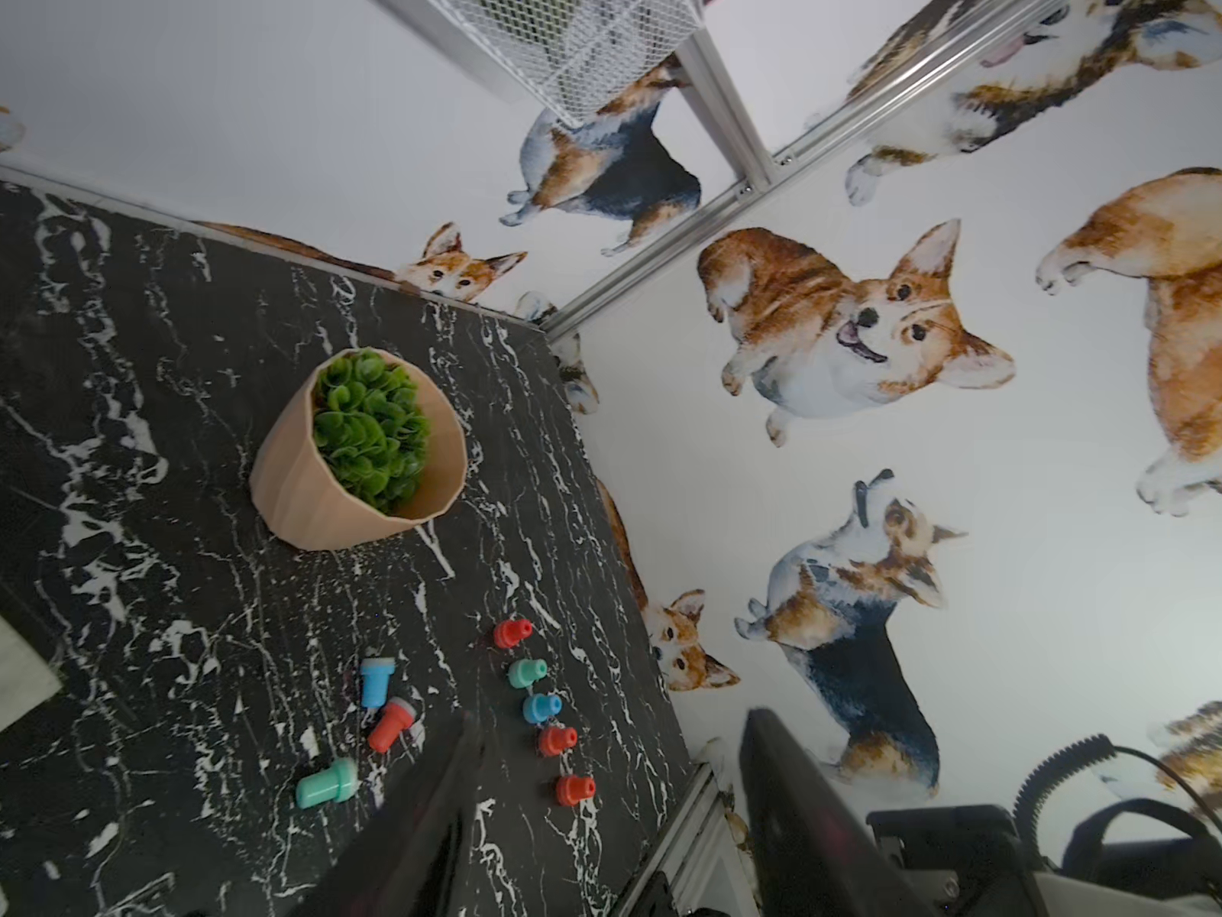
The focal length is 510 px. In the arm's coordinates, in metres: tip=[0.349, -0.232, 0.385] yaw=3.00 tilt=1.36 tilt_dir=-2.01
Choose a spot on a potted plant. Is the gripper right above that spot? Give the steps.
Potted plant: at (360, 463)
Going straight down, the gripper lands at: (25, 872)
Gap right in the image ≈ 0.032 m
Gap up in the image ≈ 0.218 m
Image right, in the arm's axes = (cos(yaw), sin(yaw)) = (cos(3.00), sin(3.00)) = (-0.990, 0.141)
Image up, in the arm's axes = (-sin(yaw), cos(yaw)) = (-0.141, -0.990)
Move = gap right * image right + gap up * image up = 0.032 * (-0.990, 0.141) + 0.218 * (-0.141, -0.990) = (-0.062, -0.211) m
Goal = tip + move = (0.349, -0.232) + (-0.062, -0.211) = (0.287, -0.443) m
Length of the move = sqrt((-0.062)^2 + (-0.211)^2) = 0.220 m
Lined up (within 0.02 m)? 0.220 >= 0.02, so no
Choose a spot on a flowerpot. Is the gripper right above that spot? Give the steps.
Flowerpot: at (314, 513)
Going straight down, the gripper lands at: (25, 872)
Gap right in the image ≈ 0.028 m
Gap up in the image ≈ 0.190 m
Image right, in the arm's axes = (cos(yaw), sin(yaw)) = (cos(3.00), sin(3.00)) = (-0.990, 0.141)
Image up, in the arm's axes = (-sin(yaw), cos(yaw)) = (-0.141, -0.990)
Move = gap right * image right + gap up * image up = 0.028 * (-0.990, 0.141) + 0.190 * (-0.141, -0.990) = (-0.055, -0.184) m
Goal = tip + move = (0.349, -0.232) + (-0.055, -0.184) = (0.294, -0.416) m
Length of the move = sqrt((-0.055)^2 + (-0.184)^2) = 0.192 m
Lined up (within 0.02 m)? 0.192 >= 0.02, so no
